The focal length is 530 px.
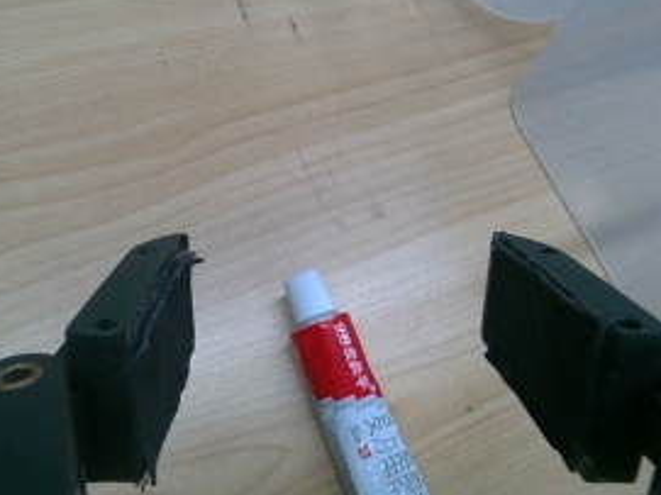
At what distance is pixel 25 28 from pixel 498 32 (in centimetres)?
22.2

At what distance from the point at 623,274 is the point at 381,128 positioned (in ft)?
0.36

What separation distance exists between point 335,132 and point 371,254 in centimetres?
5.7

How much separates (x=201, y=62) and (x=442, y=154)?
0.373ft

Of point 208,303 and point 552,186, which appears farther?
point 552,186

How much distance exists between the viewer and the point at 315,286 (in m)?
0.18

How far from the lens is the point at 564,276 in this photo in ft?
0.28

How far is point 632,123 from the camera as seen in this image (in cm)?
19.8

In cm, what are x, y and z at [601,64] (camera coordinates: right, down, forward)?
(9.8, -6.7, 20.1)

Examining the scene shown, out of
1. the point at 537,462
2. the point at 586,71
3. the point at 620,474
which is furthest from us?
the point at 586,71

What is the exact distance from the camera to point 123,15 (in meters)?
0.24

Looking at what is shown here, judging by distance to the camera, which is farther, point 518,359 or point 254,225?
point 254,225

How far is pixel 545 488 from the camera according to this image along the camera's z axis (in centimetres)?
18.0

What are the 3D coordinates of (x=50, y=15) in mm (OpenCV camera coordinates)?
(-131, -108, 232)

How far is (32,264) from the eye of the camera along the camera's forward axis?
0.18 metres

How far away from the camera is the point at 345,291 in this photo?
197 millimetres

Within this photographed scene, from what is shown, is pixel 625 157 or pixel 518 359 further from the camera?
pixel 625 157

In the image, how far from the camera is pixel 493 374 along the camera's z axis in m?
0.19

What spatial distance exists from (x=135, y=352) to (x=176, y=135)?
6.38 inches

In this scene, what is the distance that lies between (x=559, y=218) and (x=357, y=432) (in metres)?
0.12

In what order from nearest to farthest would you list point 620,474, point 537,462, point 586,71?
point 620,474, point 537,462, point 586,71

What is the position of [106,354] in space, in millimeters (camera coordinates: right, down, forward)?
(-29, 14, 66)

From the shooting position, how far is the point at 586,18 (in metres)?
0.20
